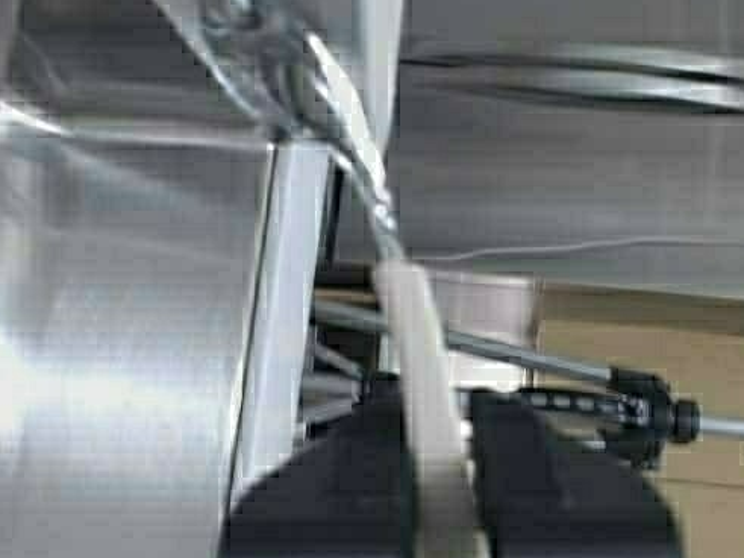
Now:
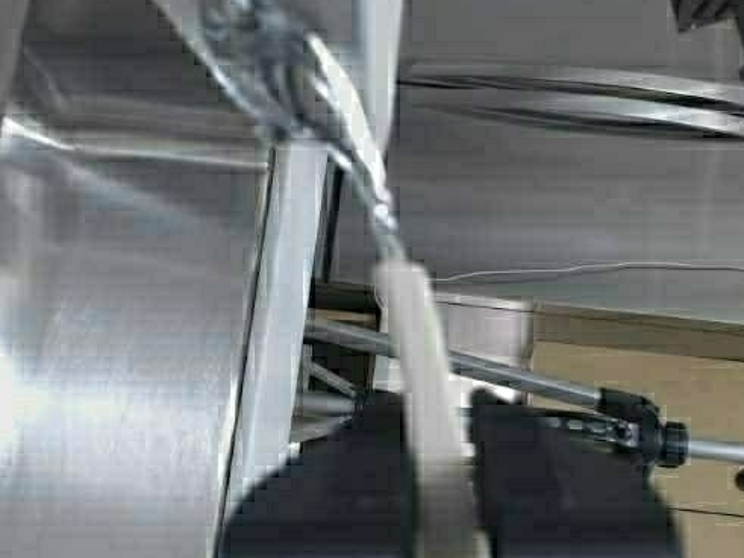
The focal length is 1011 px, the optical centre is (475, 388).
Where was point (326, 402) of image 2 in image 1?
[331, 383]
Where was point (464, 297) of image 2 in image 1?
[467, 275]
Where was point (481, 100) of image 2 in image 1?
[483, 78]
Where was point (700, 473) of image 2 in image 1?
[712, 449]
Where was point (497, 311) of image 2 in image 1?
[501, 288]
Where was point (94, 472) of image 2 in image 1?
[99, 461]
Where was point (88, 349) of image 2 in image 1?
[91, 338]
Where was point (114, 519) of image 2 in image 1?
[120, 507]
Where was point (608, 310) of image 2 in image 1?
[613, 287]
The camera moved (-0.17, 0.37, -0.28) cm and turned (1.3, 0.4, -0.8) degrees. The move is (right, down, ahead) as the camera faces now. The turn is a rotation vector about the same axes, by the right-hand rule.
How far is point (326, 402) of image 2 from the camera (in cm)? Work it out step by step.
Same point in image 1: (331, 383)
Lens distortion: small
Corrected for the turn = (331, 383) rotated by (-1.3, -0.4, 0.8) degrees = (324, 404)
Parallax in x = 324 − 326 = -2 px, too small to triangulate
Depth ≈ 89.6 cm
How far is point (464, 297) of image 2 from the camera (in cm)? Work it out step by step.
Same point in image 1: (467, 275)
Lens distortion: small
Corrected for the turn = (467, 275) rotated by (-1.3, -0.4, 0.8) degrees = (461, 298)
Parallax in x = 461 − 464 = -3 px, too small to triangulate
Depth ≈ 183.9 cm
